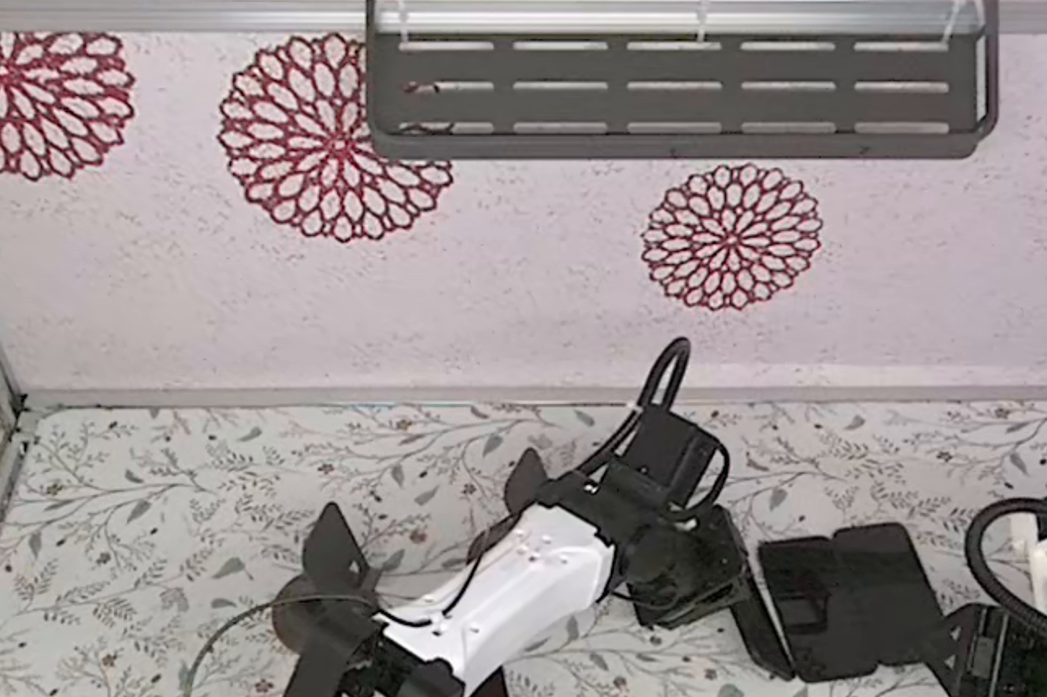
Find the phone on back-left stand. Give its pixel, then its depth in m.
(865, 582), 1.118 m
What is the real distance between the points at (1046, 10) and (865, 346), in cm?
38.2
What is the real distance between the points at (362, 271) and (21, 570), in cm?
42.1
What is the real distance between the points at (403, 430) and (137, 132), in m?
0.365
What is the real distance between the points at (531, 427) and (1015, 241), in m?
0.496
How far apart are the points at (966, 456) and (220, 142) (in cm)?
76.4
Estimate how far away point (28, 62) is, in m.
0.998
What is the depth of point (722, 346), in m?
1.256
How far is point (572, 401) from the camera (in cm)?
125.3
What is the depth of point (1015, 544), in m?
0.801
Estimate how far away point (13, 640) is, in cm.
105.4
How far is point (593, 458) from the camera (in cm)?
89.0
